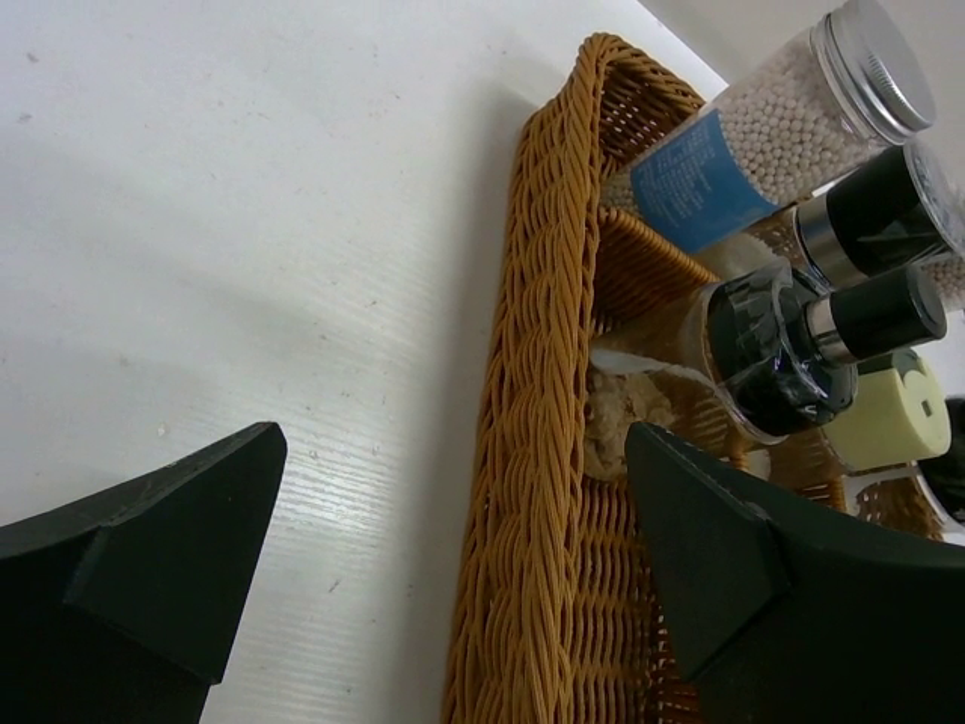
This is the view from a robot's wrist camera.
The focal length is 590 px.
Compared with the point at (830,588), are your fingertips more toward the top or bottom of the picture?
top
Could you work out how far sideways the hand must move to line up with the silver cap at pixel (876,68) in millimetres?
148 to the right
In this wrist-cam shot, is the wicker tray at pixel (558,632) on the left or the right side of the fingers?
right
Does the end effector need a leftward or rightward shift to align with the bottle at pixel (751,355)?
right
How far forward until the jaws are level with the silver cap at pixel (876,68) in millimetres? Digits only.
131
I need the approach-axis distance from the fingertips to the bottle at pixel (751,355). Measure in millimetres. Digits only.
42
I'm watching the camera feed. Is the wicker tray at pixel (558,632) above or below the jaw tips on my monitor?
below
